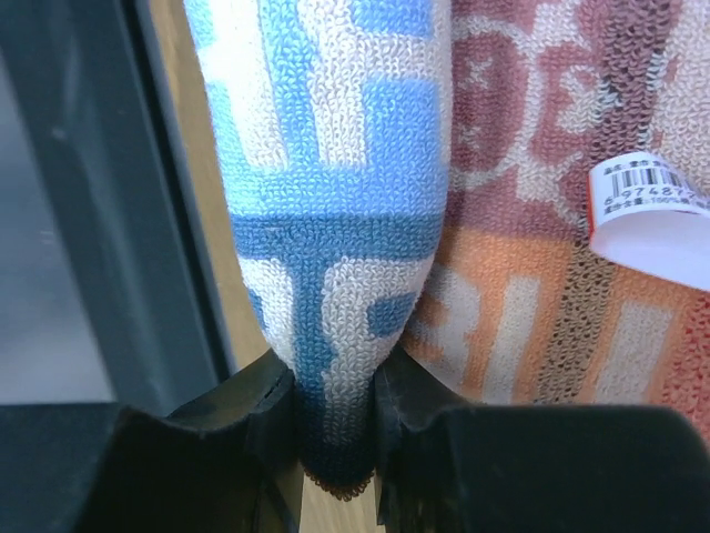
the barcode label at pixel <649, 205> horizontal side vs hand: right
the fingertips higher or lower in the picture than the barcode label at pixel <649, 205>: lower
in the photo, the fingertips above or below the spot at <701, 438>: above
